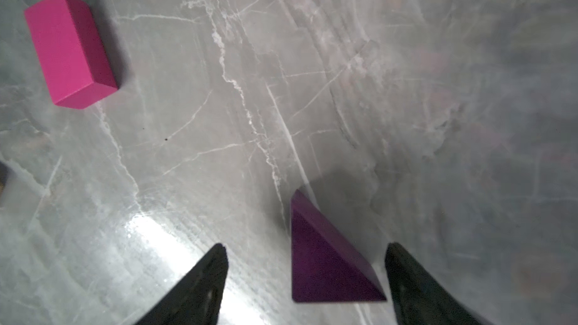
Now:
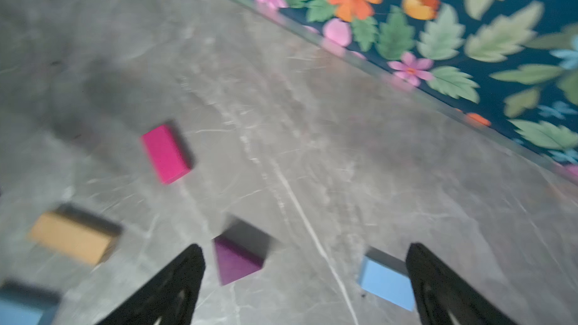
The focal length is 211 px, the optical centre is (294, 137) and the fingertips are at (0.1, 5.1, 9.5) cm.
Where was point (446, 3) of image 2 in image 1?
out of view
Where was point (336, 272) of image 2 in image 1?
out of view
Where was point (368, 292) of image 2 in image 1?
out of view
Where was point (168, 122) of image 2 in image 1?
out of view
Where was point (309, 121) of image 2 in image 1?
[357, 15]
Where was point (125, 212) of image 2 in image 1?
[13, 147]
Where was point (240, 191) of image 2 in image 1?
[202, 142]
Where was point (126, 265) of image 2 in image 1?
[13, 234]
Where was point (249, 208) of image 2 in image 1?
[213, 172]
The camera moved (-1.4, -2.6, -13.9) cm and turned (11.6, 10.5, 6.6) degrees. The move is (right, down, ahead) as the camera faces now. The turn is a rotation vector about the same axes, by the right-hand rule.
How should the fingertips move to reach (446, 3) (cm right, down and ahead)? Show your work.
Match in image 1: out of view, so can't triangulate
Depth: about 21.9 cm
Right of the camera: about 15.8 cm
Down from the camera: about -13.0 cm
From the fingertips = (right, down, depth) - fingertips = (15.8, -13.0, 21.9) - (0.1, 5.1, 9.5) = (15.7, -18.1, 12.4) cm
Between the fingers? no
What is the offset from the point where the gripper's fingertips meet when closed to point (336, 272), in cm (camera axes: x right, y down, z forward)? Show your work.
Match in image 1: out of view, so can't triangulate
Depth: about 24.3 cm
Right of the camera: about 4.8 cm
Down from the camera: about 14.5 cm
From the fingertips = (right, down, depth) - fingertips = (4.8, 14.5, 24.3) - (0.1, 5.1, 9.5) = (4.7, 9.4, 14.8) cm
Between the fingers? no
